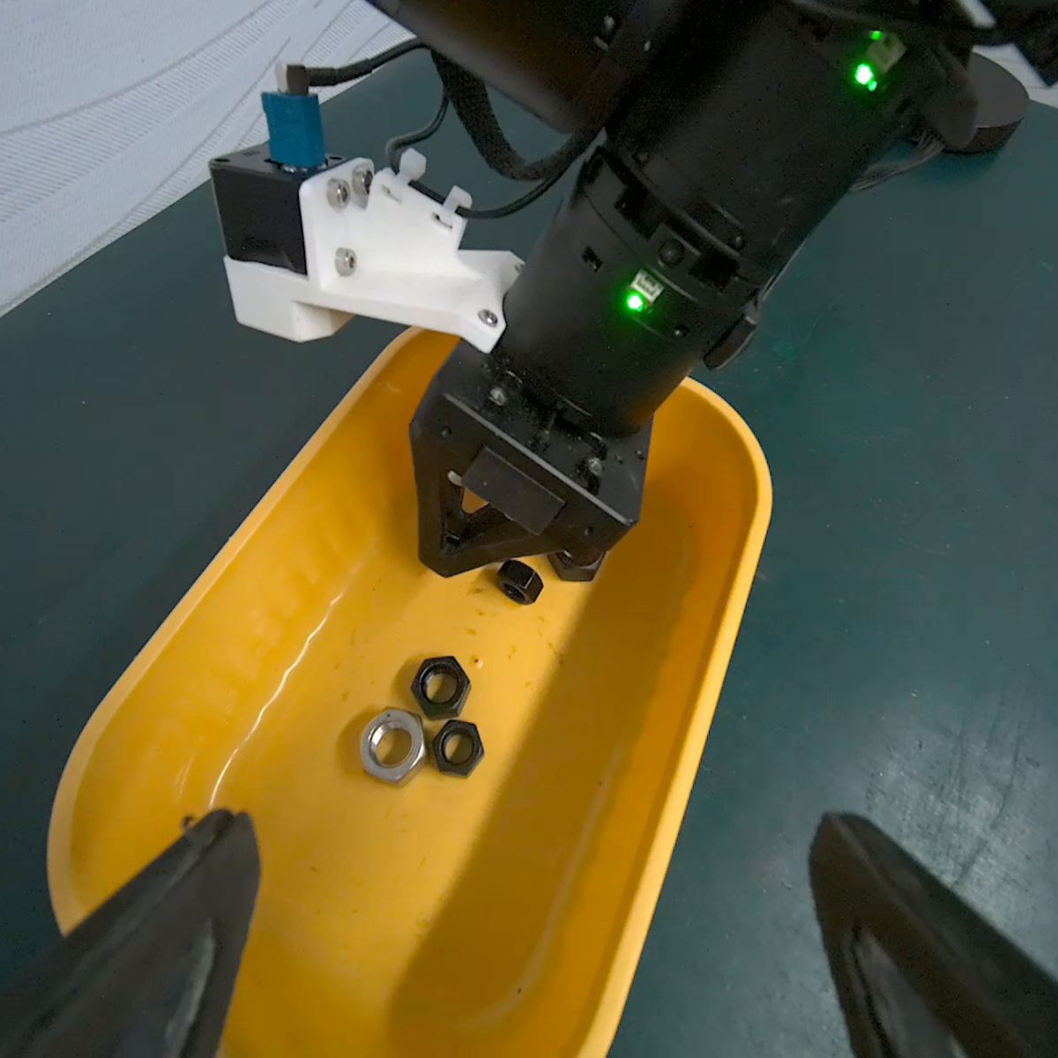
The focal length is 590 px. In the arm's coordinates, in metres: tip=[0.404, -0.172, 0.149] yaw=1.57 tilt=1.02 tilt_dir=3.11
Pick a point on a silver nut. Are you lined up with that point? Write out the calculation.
Silver nut: at (393, 747)
Going straight down, the gripper lands at: (517, 874)
Offset right in the image ≈ -0.048 m
Offset up in the image ≈ 0.040 m
Image right, in the arm's axes = (cos(yaw), sin(yaw)) = (cos(1.57), sin(1.57)) = (0.001, 1.000)
Image up, in the arm's axes = (-sin(yaw), cos(yaw)) = (-1.000, 0.001)
Move = offset right * image right + offset up * image up = -0.048 * (0.001, 1.000) + 0.040 * (-1.000, 0.001) = (-0.040, -0.048) m
New position = tip + move = (0.404, -0.172) + (-0.040, -0.048) = (0.364, -0.220) m
Length of the move = sqrt((-0.040)^2 + (-0.048)^2) = 0.062 m
Lined up (within 0.02 m)? 0.062 >= 0.02, so no
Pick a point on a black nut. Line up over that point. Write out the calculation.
Black nut: at (517, 582)
Going straight down, the gripper lands at: (517, 874)
Offset right in the image ≈ -0.001 m
Offset up in the image ≈ 0.100 m
Image right, in the arm's axes = (cos(yaw), sin(yaw)) = (cos(1.57), sin(1.57)) = (0.001, 1.000)
Image up, in the arm's axes = (-sin(yaw), cos(yaw)) = (-1.000, 0.001)
Move = offset right * image right + offset up * image up = -0.001 * (0.001, 1.000) + 0.100 * (-1.000, 0.001) = (-0.100, -0.001) m
New position = tip + move = (0.404, -0.172) + (-0.100, -0.001) = (0.304, -0.173) m
Length of the move = sqrt((-0.100)^2 + (-0.001)^2) = 0.100 m
Lined up to begin with (within 0.02 m)? 0.100 >= 0.02, so no
